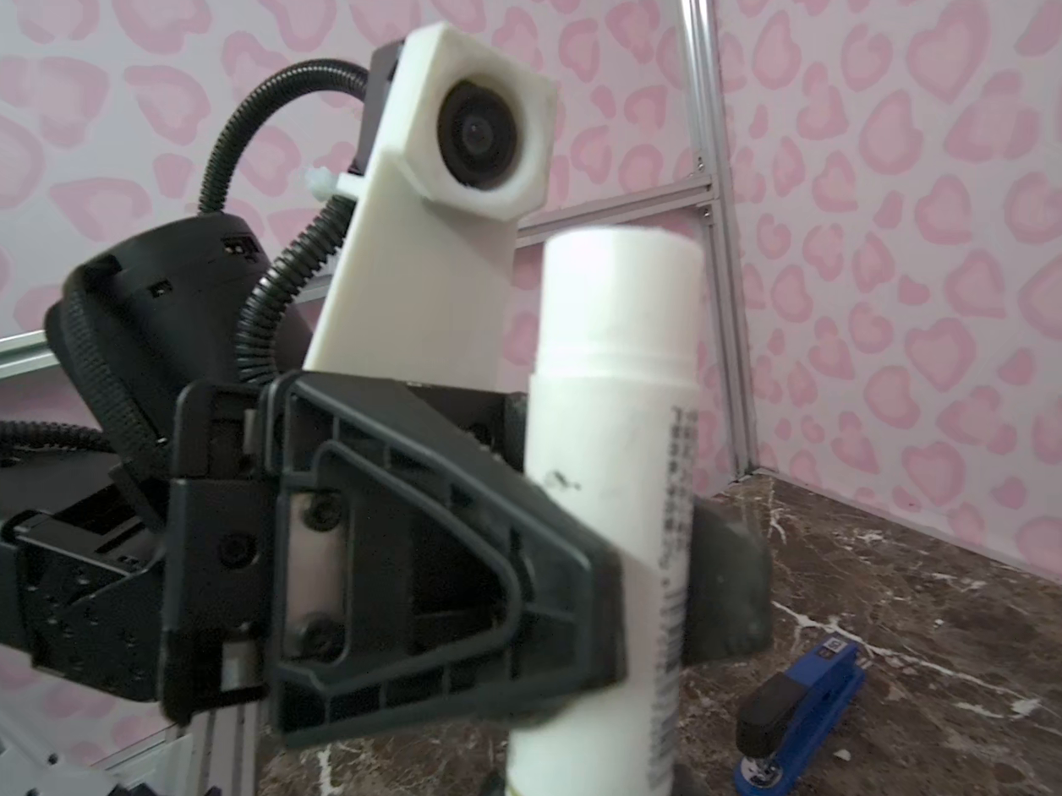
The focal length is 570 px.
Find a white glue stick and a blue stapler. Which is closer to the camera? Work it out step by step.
White glue stick: at (621, 299), depth ~ 7.5 cm
Blue stapler: at (790, 711), depth ~ 40.5 cm
Comparison: 7.5 < 40.5
Closer to the camera: white glue stick
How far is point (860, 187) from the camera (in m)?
0.630
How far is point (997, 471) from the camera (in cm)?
58.8
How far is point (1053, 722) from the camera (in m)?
0.414
